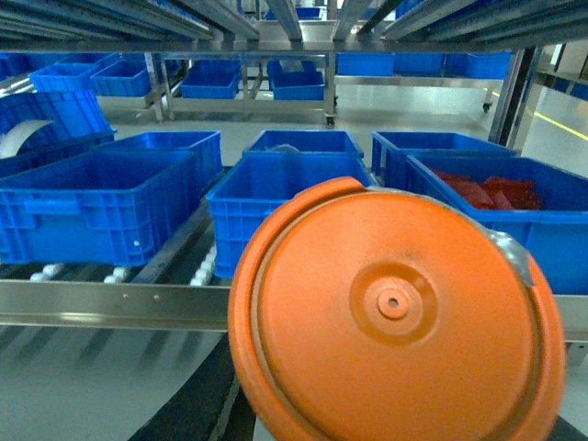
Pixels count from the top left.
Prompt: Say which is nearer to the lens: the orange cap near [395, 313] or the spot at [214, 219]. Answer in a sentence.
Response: Comparing the orange cap near [395, 313] with the spot at [214, 219], the nearer to the camera is the orange cap near [395, 313].

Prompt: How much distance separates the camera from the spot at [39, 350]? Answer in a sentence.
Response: The spot at [39, 350] has a depth from the camera of 1.015 m.

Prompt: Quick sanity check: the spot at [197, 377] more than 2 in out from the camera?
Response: yes

